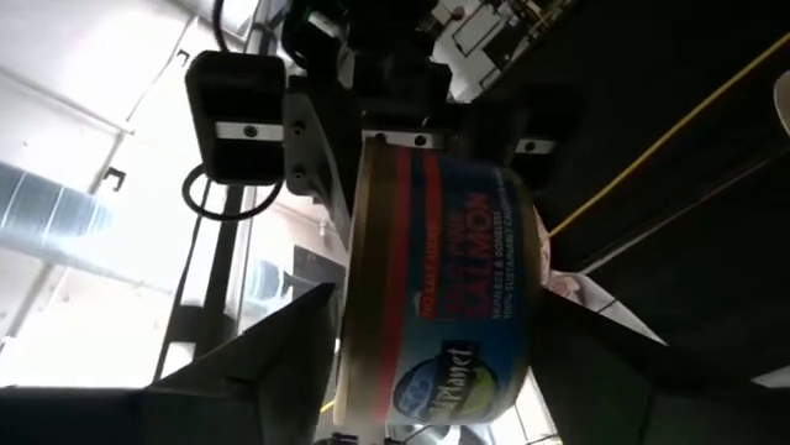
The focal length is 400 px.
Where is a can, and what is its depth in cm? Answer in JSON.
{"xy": [442, 286], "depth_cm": 9.1}
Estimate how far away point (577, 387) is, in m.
0.082
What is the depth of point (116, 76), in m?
2.271
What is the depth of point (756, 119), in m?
1.402
